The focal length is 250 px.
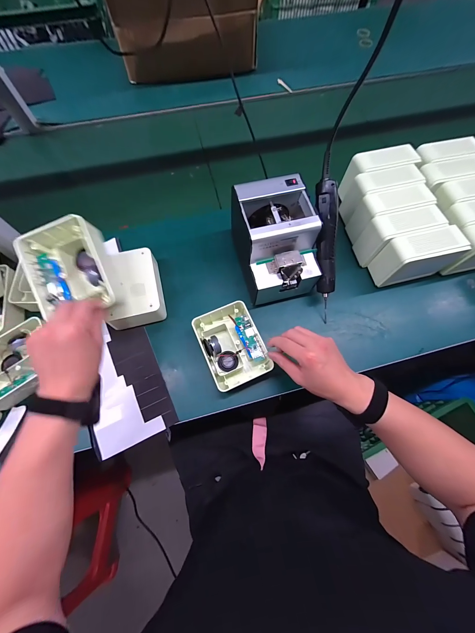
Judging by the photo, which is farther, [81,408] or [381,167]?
[381,167]

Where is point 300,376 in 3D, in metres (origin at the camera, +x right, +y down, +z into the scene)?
(0.096, 0.090, 0.369)

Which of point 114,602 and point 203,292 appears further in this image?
point 114,602

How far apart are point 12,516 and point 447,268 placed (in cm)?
78.8

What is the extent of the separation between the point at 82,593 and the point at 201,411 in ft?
2.772

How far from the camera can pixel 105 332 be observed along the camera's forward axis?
47.6 cm

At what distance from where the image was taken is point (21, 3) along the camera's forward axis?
1071 mm

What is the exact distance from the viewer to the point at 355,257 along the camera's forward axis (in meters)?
0.545

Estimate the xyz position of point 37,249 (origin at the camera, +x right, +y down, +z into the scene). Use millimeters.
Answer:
(-305, -103, 375)

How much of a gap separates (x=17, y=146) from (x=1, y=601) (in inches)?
36.50

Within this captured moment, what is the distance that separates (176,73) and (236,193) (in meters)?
0.627

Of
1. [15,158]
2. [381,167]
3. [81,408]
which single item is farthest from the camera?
[15,158]

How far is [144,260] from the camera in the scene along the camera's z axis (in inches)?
18.80

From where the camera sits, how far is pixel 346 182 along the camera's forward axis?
0.553m

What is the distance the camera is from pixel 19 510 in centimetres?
26.4

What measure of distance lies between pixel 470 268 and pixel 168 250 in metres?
0.661

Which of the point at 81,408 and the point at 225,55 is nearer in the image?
the point at 81,408

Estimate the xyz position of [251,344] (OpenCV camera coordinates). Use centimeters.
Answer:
(2.6, 5.2, 45.7)

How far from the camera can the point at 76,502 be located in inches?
34.95

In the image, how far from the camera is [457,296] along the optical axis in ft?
1.765

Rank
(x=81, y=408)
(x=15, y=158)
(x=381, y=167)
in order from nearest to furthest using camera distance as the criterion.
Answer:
(x=81, y=408) < (x=381, y=167) < (x=15, y=158)

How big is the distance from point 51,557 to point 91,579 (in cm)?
79.0

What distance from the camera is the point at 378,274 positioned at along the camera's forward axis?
507mm
